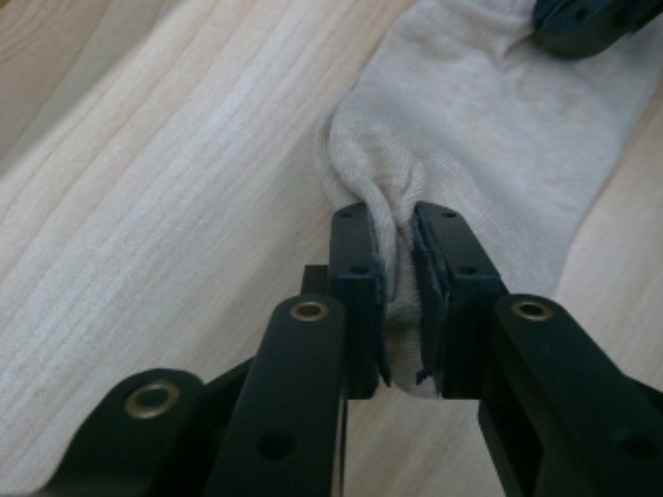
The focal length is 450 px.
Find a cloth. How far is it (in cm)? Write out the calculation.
Position in the image: (477, 127)
Opposite edges: (341, 101), (579, 222)
Size in the image = √((579 - 341)² + (222 - 101)²) = 267 px
True size ≈ 8.3 cm
Distance = focal length × true size / size in the image = 450 × 8.3 / 267 = 14.0 cm
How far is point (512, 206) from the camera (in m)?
0.134
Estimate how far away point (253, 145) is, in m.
0.141
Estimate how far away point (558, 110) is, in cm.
14.7
